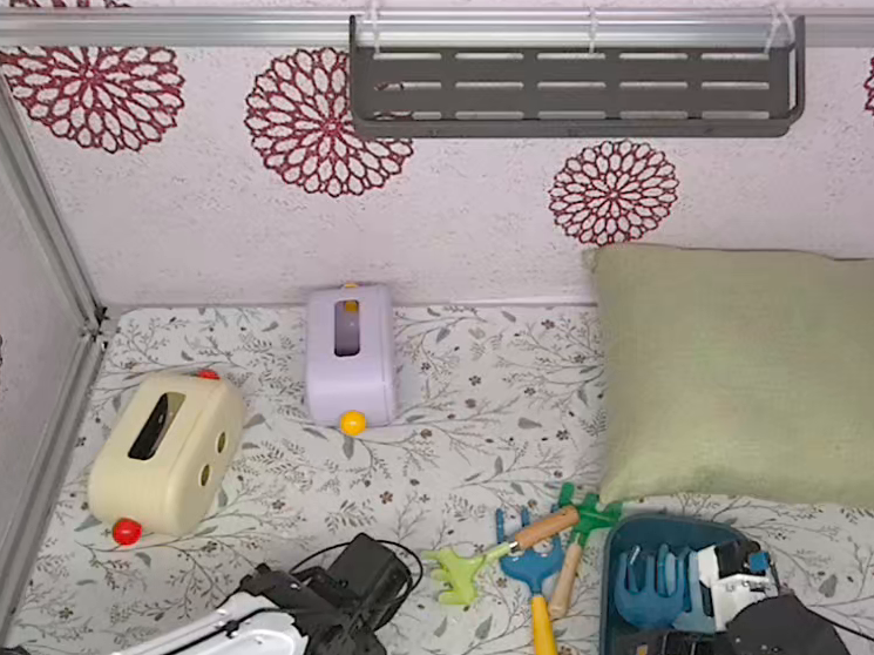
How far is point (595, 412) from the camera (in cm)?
113.0
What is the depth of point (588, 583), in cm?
97.1
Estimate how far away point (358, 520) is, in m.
1.023
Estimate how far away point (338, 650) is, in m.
0.667
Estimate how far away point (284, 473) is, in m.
1.069
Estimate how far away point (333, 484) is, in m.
1.057
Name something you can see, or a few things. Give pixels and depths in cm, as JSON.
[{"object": "dark green rake wooden handle", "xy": [593, 515], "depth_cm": 101.8}, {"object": "small blue rake yellow handle", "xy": [537, 566], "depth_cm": 98.2}, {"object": "purple toy toaster box", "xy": [351, 369], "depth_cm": 105.0}, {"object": "green square pillow", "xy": [750, 377], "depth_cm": 99.6}, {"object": "cream toy tissue box", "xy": [166, 447], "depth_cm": 97.0}]
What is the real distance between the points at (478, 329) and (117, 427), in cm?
48.7
